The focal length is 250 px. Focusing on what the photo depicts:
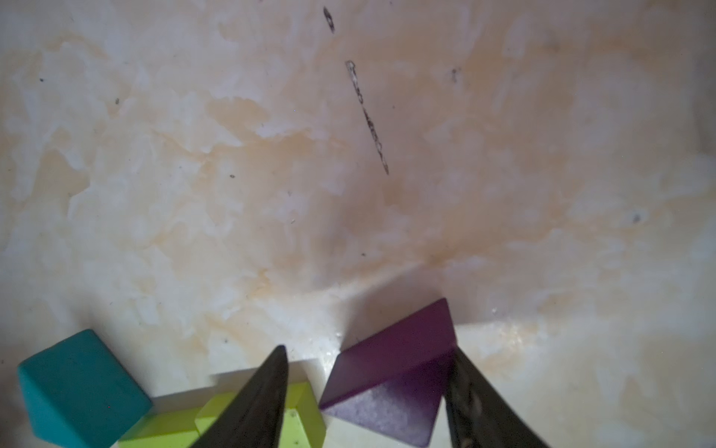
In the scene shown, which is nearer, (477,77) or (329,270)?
(477,77)

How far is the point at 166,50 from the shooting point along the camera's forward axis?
11.0 cm

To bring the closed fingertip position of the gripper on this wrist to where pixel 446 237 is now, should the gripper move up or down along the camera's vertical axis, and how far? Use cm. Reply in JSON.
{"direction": "up", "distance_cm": 4.4}

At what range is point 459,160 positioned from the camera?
0.318ft

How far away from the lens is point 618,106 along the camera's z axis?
85mm

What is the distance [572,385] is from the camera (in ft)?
0.345

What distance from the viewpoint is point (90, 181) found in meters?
0.131

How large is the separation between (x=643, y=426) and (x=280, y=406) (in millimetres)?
147

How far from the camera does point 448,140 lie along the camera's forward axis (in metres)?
0.096

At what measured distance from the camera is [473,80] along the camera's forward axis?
0.091 metres

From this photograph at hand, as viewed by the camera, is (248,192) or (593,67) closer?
(593,67)

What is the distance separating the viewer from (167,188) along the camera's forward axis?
0.404 ft

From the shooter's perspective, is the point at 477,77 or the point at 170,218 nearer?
the point at 477,77

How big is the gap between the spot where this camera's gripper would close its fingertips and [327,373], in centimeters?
4.0

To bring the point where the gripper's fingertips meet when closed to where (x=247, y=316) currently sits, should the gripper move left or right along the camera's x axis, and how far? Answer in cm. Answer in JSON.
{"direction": "left", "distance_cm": 5.8}

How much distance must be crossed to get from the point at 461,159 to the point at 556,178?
0.034 metres

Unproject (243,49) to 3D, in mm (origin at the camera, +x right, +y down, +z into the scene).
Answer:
(-48, -67, 104)

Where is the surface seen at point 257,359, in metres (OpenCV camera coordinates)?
(-0.053, 0.068, 0.132)

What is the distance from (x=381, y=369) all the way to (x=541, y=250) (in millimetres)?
74

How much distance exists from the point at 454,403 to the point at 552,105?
0.340 ft

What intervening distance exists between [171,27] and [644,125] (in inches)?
7.31

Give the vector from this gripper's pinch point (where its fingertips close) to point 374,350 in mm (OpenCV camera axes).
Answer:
(6, -1, 9)

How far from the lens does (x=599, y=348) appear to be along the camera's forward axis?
100 millimetres

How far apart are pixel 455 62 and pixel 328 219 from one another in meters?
0.074

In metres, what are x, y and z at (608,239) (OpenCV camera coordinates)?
(0.093, 0.006, 0.093)
